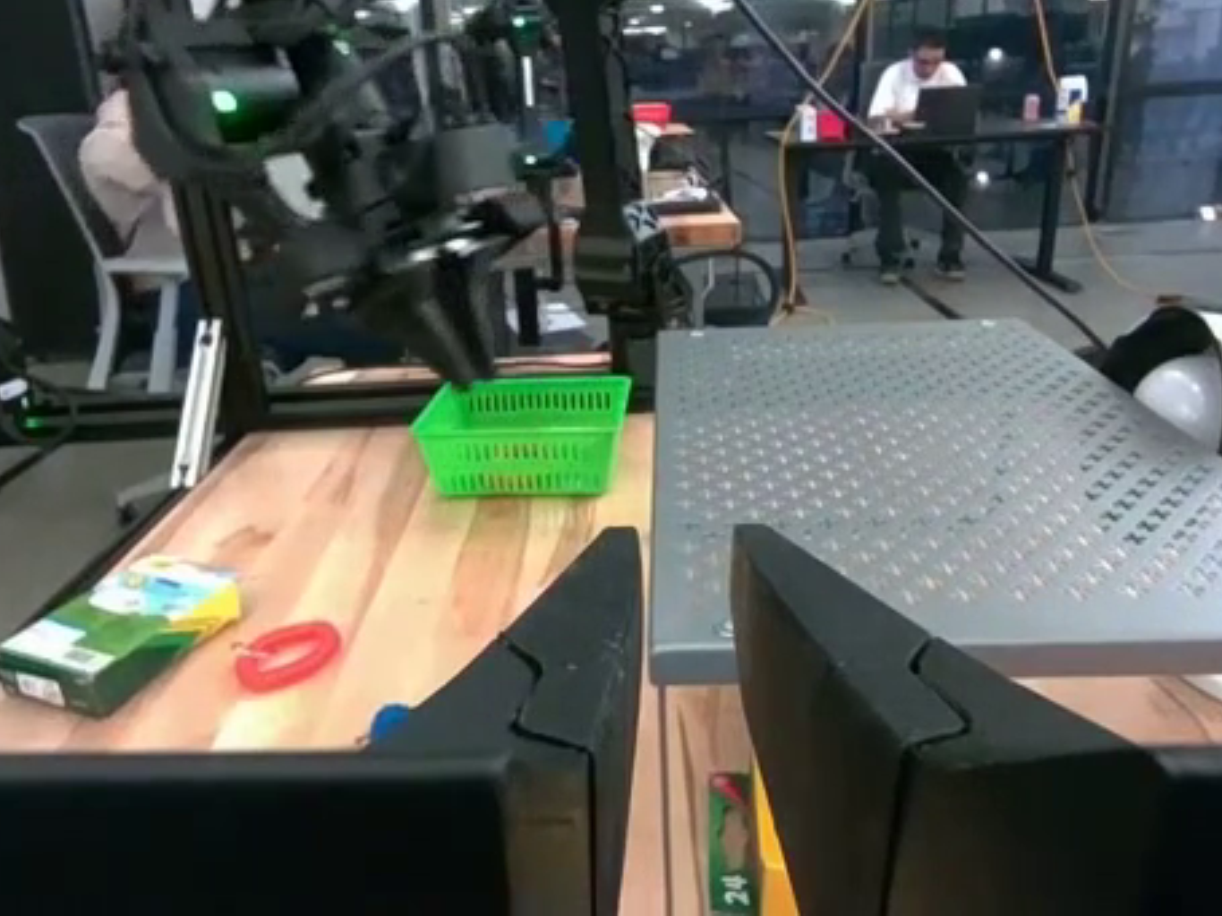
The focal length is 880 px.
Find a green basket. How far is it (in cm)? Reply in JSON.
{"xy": [519, 436], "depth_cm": 61.6}
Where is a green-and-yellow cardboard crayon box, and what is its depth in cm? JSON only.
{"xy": [89, 656], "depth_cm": 42.9}
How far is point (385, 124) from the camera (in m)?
0.458
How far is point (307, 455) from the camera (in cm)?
73.2
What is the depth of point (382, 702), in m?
0.427
